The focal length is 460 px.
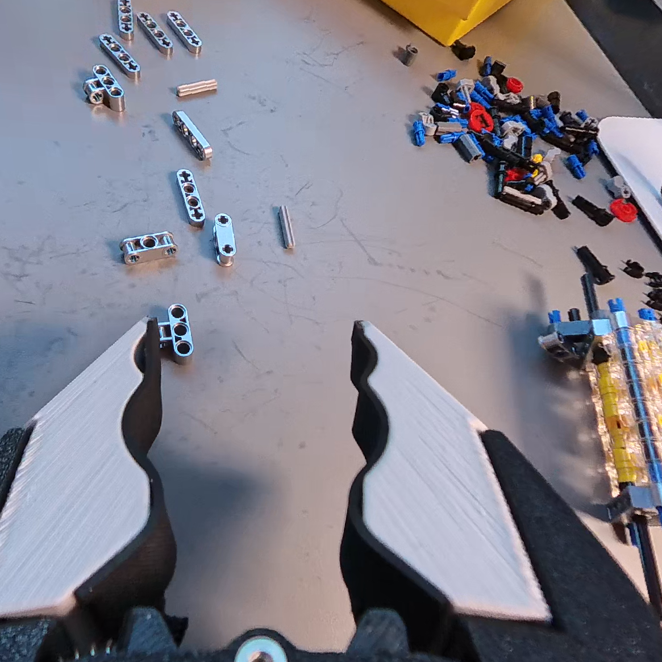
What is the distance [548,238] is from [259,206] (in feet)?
0.542

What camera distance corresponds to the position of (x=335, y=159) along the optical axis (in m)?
0.261

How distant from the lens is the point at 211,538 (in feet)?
0.481

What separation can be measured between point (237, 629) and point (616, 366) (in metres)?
0.182

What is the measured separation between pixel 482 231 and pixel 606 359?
91 millimetres

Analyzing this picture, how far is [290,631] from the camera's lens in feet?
0.465

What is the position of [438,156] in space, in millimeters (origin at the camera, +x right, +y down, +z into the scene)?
(58, -100, 291)

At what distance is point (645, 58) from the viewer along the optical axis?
0.440 m

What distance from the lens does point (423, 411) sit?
0.101 meters

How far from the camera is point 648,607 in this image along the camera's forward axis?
0.066m

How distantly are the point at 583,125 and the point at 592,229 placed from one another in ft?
0.277

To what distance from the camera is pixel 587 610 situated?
65mm

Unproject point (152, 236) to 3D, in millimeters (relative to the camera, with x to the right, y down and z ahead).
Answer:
(-77, -39, 188)

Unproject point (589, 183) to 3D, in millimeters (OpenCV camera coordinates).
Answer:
(156, -90, 326)

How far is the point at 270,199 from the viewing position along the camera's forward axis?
23.2 cm

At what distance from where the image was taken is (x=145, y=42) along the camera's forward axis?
257 millimetres
